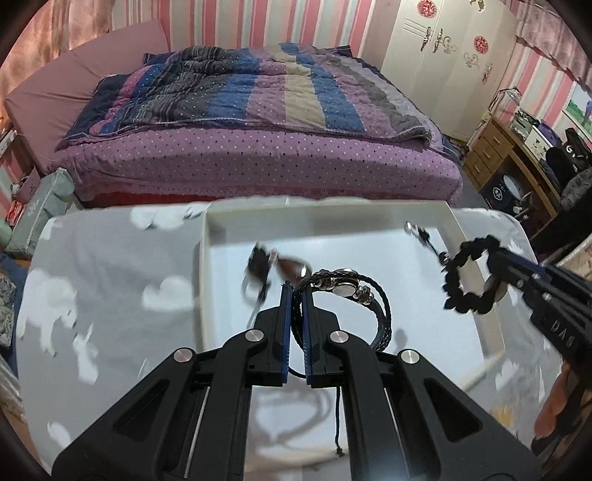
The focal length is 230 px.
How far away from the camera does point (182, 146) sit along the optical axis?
75.7cm

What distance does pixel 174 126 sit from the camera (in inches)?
30.55

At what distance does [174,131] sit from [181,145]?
0.10 metres

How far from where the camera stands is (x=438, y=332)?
215mm

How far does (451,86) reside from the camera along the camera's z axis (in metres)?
1.63

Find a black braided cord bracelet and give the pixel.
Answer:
(378, 311)

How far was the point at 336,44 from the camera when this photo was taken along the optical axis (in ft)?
6.05

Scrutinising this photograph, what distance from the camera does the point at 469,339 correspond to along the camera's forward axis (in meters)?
0.21

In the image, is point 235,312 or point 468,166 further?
point 468,166

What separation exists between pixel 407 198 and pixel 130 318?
114.0 cm

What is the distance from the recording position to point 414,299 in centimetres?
23.4

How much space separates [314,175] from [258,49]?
176.1cm

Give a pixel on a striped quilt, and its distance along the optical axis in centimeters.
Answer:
(259,110), 81.9 centimeters

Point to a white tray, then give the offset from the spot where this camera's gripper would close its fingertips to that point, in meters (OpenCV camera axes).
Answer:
(205, 258), offset (-0.084, -0.013, 0.071)

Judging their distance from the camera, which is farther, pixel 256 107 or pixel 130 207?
pixel 256 107

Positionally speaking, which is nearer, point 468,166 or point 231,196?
point 231,196

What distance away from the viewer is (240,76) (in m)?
1.05

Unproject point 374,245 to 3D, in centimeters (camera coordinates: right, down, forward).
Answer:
(9.5, 1.1, 26.5)

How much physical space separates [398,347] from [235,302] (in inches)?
6.82

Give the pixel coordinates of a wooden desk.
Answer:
(518,148)

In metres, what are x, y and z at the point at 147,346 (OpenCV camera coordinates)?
(-0.140, 0.105, 0.165)
